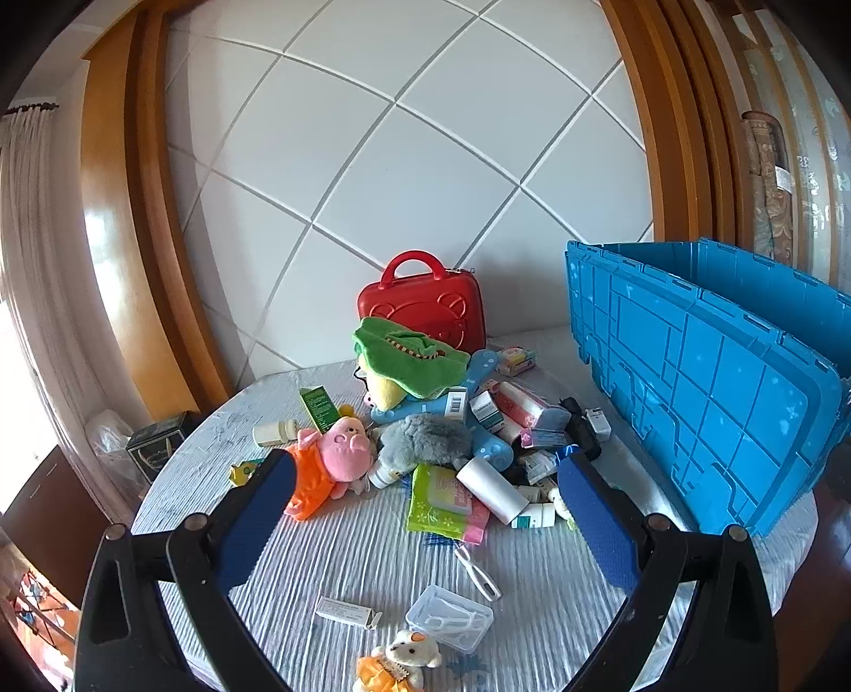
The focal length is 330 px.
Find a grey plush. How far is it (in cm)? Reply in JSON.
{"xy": [426, 439], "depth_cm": 44.6}
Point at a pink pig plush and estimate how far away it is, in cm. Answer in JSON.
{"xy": [341, 453], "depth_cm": 48.3}
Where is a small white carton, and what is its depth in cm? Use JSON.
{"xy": [346, 612], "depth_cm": 30.1}
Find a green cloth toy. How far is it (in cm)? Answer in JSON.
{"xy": [410, 360], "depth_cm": 54.5}
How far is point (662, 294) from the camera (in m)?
0.305
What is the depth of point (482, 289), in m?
0.930
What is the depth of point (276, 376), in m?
1.015
